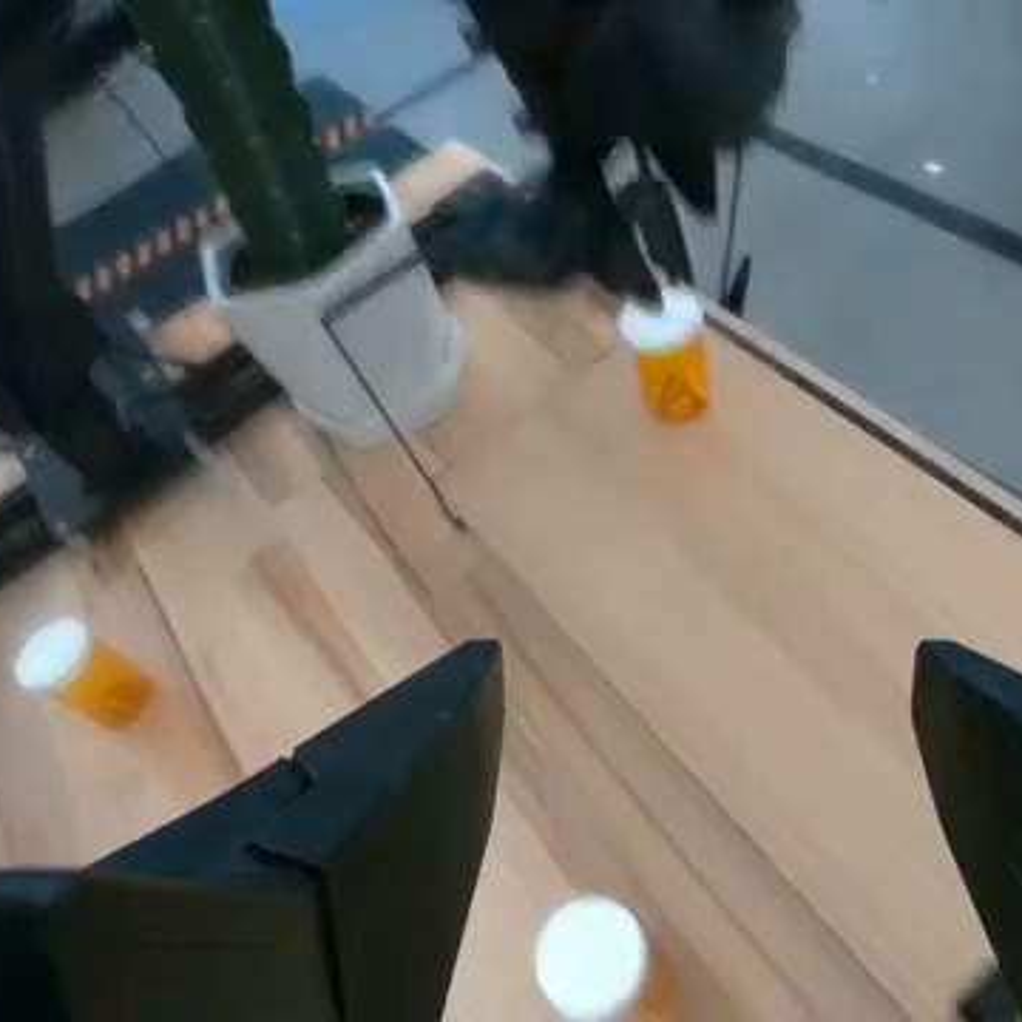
If the arm carries something sideways from the bottle at <660, 327> to the round white cap at <55, 651>, which direction does it move across the picture, left or right? left
After the wrist spins the camera 180 degrees about its viewing axis, where does the round white cap at <55, 651> appear, left or right? right
